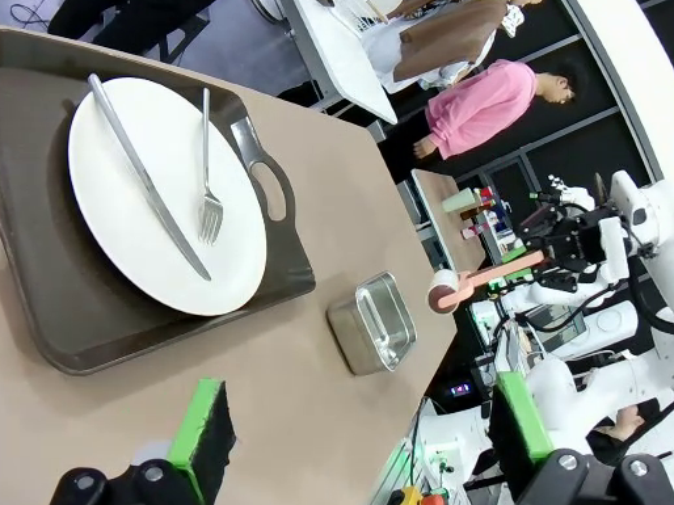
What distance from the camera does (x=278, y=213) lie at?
64.8cm

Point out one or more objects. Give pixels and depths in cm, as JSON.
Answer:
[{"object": "tray", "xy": [15, 196], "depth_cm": 29.8}]

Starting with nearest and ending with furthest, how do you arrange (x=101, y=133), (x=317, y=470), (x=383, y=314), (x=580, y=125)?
(x=101, y=133) → (x=317, y=470) → (x=383, y=314) → (x=580, y=125)

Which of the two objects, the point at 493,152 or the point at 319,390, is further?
the point at 493,152

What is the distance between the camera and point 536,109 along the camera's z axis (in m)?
3.96

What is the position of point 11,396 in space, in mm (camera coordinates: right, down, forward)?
(-210, 92, 246)

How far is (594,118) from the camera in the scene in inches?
145.74

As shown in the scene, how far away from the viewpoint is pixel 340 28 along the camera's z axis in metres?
1.47

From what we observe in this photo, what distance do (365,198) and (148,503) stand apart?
91.9cm

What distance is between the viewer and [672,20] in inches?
118.08

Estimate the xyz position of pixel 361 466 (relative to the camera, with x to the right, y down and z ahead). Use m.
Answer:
(0.029, 0.272, 0.565)

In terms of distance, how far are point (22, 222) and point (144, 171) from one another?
133 millimetres

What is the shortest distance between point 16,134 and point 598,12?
14.295ft

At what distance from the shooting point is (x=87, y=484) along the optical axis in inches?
3.55

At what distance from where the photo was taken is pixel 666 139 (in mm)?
3213

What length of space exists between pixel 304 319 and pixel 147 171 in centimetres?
27.3

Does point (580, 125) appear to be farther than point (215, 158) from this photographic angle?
Yes

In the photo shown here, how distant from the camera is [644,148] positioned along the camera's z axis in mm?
3381
